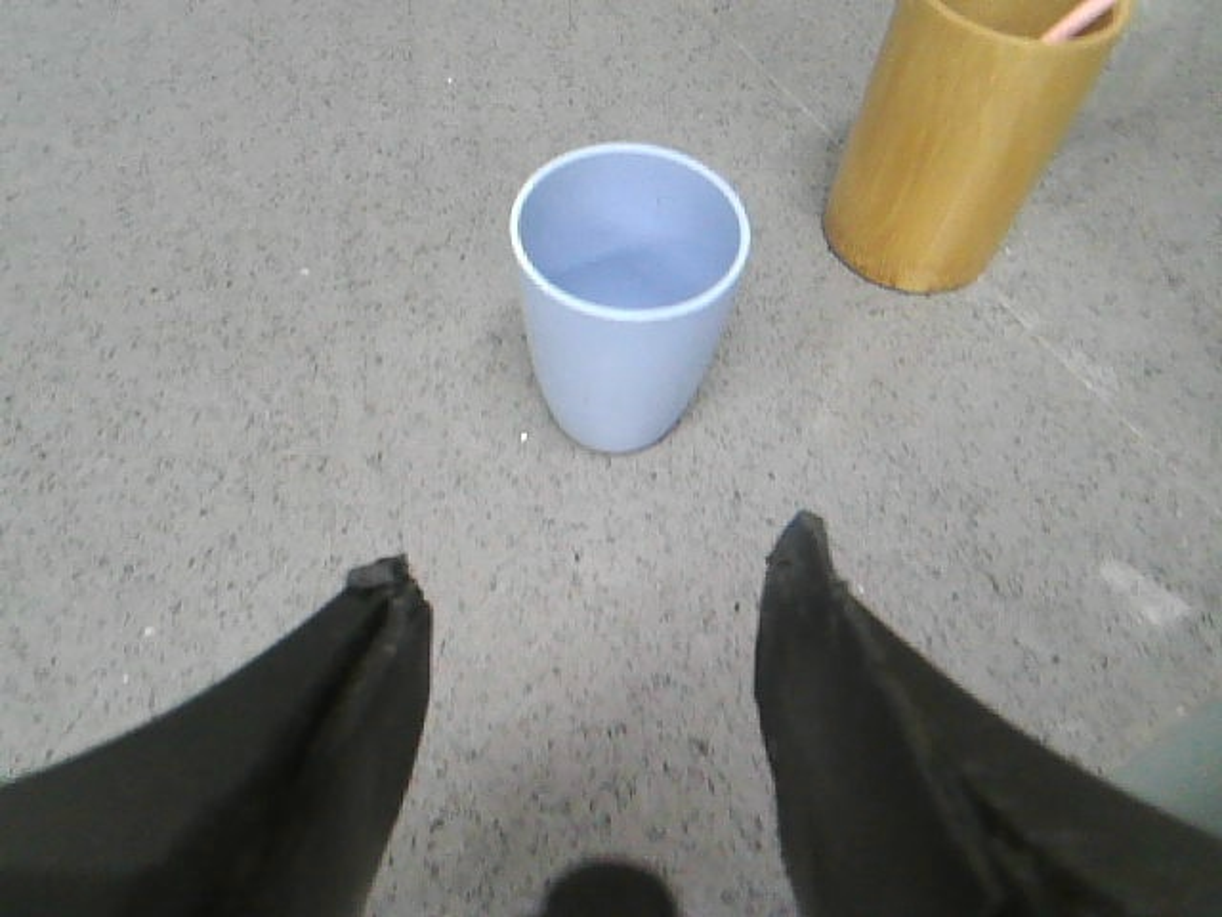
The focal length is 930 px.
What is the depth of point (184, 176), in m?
0.455
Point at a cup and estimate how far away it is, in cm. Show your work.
Position in the image: (631, 237)
Opposite edges: (615, 143), (663, 434)
Span in the image = √((663 - 615)² + (434 - 143)²) = 295 px
Physical span ≈ 11.0 cm
Depth = focal length × physical span / span in the image = 930 × 11.0 / 295 = 34.7 cm
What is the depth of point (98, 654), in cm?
32.6
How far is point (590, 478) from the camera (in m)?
0.372
